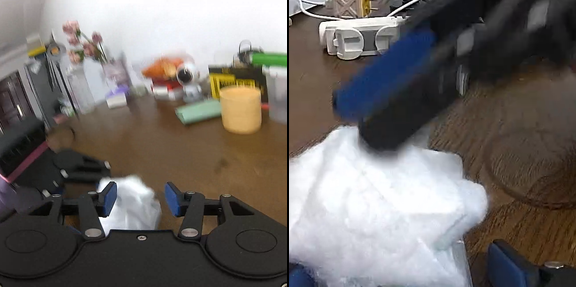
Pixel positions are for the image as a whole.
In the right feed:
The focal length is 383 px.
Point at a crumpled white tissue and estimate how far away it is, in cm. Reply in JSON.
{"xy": [377, 212], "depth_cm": 12.1}
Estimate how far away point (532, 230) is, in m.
0.184
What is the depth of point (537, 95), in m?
0.300
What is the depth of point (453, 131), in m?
0.257
